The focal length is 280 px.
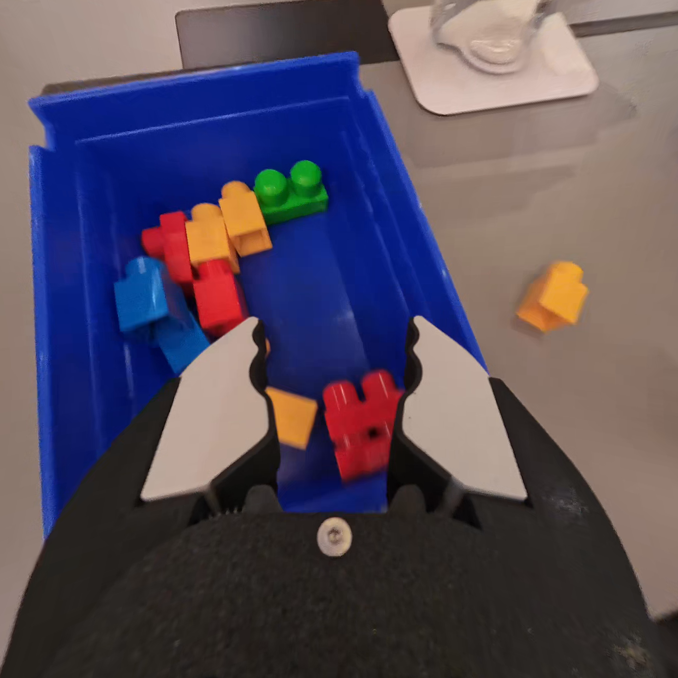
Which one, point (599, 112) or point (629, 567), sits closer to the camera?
point (629, 567)

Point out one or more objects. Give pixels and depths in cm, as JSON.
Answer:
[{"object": "red block", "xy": [361, 422], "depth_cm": 20.4}, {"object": "blue bin", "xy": [370, 121], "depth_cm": 19.7}]

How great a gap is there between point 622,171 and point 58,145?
51.5 centimetres

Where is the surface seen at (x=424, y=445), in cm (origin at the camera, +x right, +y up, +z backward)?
(2.1, -2.6, -6.9)

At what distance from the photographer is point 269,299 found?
0.257 metres

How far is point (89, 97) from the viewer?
7.03 inches

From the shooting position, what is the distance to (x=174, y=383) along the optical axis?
0.285ft

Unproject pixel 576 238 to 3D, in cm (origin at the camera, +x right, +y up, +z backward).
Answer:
(24.2, 10.2, -29.1)

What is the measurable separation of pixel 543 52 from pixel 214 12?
1.321ft

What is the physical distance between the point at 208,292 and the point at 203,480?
187mm

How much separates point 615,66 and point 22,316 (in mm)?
702

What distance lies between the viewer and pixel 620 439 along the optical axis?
0.803 feet

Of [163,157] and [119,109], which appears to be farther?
[163,157]

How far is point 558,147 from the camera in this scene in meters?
0.318

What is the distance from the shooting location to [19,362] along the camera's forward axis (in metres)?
0.235

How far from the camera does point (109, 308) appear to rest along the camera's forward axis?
185 mm

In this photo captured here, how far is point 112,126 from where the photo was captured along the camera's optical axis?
196mm
